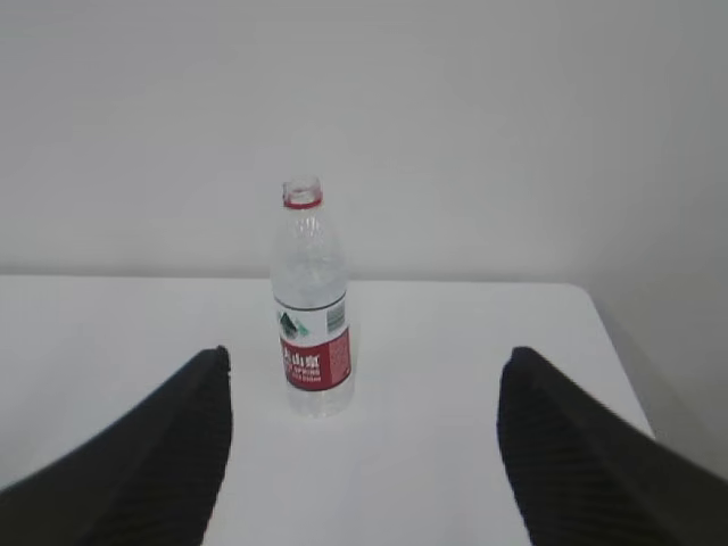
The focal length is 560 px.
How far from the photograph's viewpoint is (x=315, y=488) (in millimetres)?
457

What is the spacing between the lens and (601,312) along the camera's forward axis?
0.745 meters

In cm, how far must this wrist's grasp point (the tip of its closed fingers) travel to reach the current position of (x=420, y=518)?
36.2

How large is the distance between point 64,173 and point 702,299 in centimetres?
82.1

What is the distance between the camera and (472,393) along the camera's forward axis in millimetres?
544

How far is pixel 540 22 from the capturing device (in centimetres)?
56.1

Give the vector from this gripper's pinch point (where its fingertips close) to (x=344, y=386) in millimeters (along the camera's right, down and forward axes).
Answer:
(-19, 98, 395)

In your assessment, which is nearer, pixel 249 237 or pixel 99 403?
pixel 99 403

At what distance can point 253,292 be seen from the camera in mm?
698

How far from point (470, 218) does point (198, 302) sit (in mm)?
349

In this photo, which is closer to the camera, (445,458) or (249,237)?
(445,458)

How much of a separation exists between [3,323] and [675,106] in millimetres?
784

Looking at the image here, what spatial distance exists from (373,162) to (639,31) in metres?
0.302

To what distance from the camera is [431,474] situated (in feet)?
1.529

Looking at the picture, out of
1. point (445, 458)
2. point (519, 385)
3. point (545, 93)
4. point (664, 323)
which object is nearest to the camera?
point (519, 385)

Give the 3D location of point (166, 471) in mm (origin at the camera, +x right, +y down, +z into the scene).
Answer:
(-30, 33, 85)

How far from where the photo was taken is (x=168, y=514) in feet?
0.280

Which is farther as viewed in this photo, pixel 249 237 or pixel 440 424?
pixel 249 237

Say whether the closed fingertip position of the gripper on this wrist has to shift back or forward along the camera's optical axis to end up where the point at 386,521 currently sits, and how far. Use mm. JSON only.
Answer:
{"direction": "forward", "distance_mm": 310}

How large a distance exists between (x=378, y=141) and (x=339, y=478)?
36.4cm

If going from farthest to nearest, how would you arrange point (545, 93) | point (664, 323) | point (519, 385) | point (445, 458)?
point (664, 323) → point (545, 93) → point (445, 458) → point (519, 385)

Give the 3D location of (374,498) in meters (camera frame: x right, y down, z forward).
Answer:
(0.007, 0.197, 0.448)

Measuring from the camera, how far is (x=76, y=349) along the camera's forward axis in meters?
0.611

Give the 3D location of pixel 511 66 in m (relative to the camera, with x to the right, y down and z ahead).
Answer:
(0.151, -0.194, 0.587)

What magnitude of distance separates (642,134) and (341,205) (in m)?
0.347

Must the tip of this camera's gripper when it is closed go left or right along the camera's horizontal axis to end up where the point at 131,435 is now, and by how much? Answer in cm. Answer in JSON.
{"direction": "left", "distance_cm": 3.4}

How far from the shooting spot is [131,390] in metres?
0.556
